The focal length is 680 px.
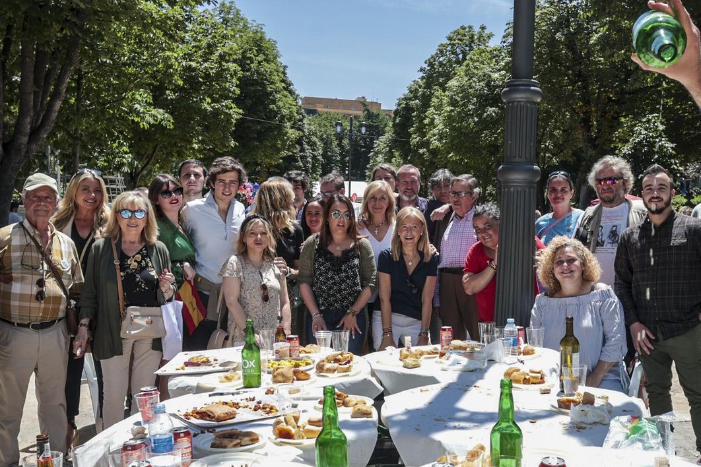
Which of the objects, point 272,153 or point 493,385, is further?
point 272,153

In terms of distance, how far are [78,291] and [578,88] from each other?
849 inches

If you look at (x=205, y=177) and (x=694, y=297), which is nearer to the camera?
(x=694, y=297)

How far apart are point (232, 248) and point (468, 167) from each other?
26.9 metres

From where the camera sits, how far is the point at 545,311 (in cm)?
505

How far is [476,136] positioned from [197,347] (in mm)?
25803

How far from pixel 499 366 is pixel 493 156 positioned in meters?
27.0

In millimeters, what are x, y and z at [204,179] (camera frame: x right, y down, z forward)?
(-1539, -561, 7517)

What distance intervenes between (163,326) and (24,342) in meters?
1.00

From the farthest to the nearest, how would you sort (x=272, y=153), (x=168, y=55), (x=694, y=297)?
(x=272, y=153) → (x=168, y=55) → (x=694, y=297)

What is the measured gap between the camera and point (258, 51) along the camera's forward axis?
43595mm

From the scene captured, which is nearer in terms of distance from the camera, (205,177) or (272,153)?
(205,177)

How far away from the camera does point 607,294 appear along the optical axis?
4.96 metres

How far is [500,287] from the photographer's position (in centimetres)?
493

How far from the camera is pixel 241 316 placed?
225 inches

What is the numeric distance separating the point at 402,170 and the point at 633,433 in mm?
6628

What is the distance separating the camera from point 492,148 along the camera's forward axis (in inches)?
1191

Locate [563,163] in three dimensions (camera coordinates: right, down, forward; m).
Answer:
(9.24, -3.02, 29.07)

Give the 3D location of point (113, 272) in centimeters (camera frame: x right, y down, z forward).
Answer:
(-185, 32, 553)

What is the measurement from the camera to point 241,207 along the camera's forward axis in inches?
286

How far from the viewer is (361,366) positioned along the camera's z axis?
4.51 meters

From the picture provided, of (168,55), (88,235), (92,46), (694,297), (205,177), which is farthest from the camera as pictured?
(168,55)

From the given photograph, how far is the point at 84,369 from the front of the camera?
8.03 metres
